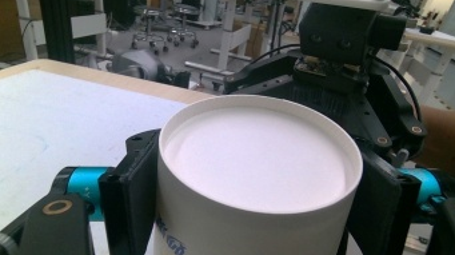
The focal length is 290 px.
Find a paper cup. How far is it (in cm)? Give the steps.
Location: (260, 162)
Endpoints: (158, 199), (349, 210)
Size in pixels = sqrt((349 - 158)^2 + (210 - 199)^2) = 191 px
Real size ≈ 5.2 cm
Depth = focal length * real size / size in pixels = 290 * 5.2 / 191 = 7.9 cm
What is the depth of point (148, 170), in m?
0.09
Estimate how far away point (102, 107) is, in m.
0.45
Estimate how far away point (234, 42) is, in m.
2.69
